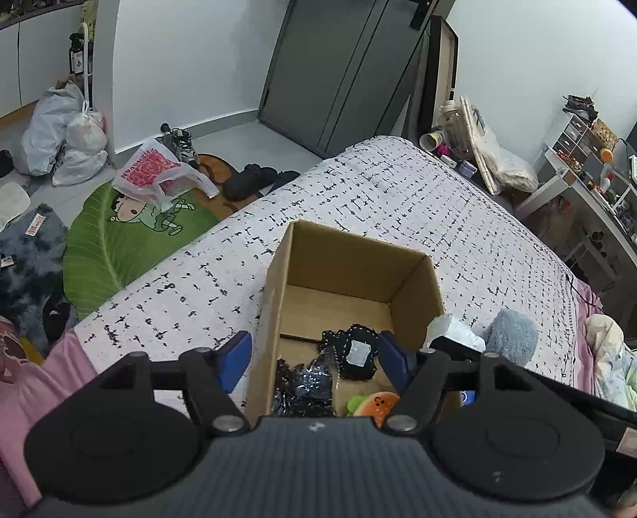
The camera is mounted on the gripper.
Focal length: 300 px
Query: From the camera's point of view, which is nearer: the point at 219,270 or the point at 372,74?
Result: the point at 219,270
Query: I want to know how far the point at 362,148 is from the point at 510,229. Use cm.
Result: 43.0 cm
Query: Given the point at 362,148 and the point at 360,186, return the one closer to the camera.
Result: the point at 360,186
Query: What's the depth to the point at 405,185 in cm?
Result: 58.8 cm
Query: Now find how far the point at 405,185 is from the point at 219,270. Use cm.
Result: 43.7 cm
